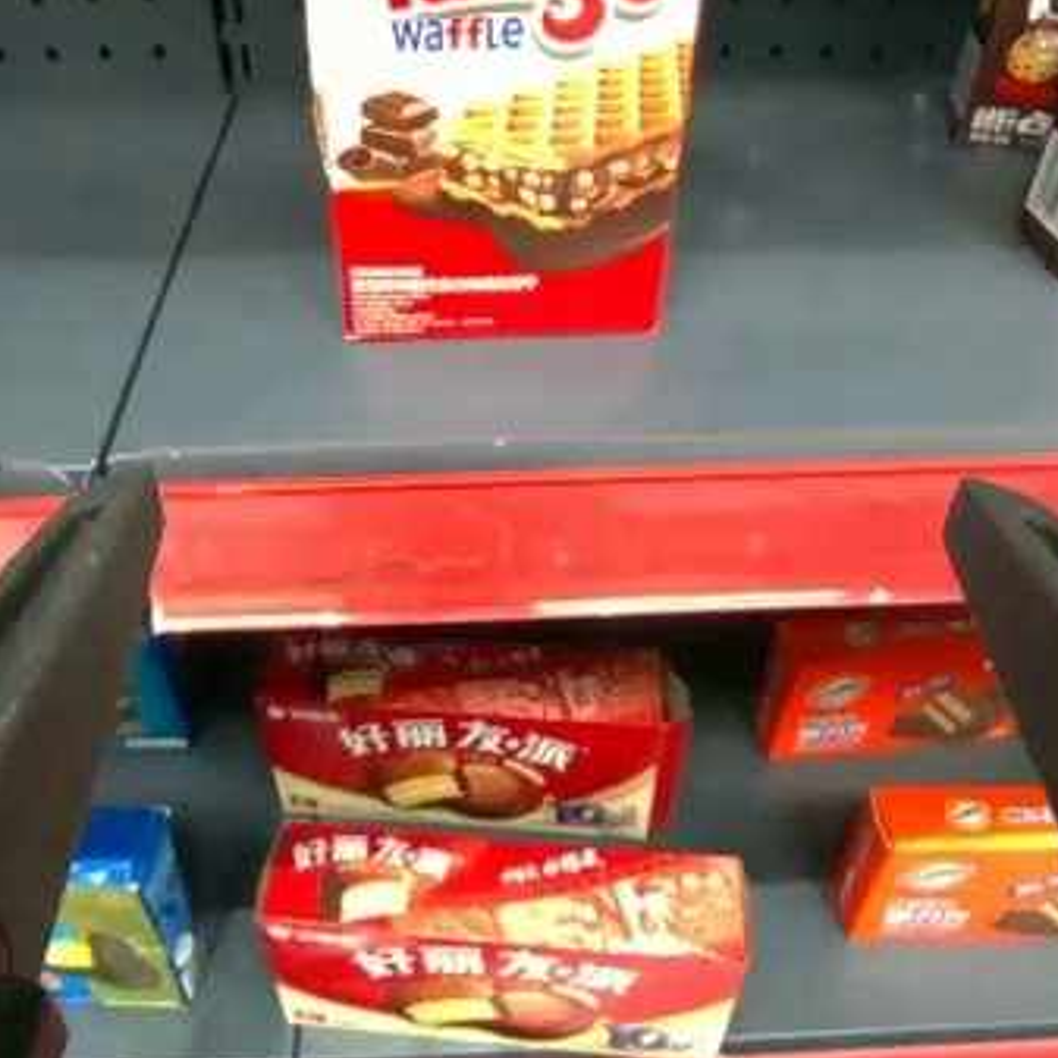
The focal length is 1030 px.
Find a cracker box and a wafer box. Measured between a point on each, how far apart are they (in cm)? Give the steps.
Cracker box: at (532, 943), depth: about 49.9 cm
Wafer box: at (955, 874), depth: about 56.6 cm
Difference across the image: about 23.8 cm
Depth difference = 56.6 - 49.9 = 6.7 cm
Distance = sqrt(difference across the image^2 + depth difference^2) = sqrt(23.8^2 + 6.7^2) = 24.7 cm
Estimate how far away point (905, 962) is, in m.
0.60
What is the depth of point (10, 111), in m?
0.48
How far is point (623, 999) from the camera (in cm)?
52.0
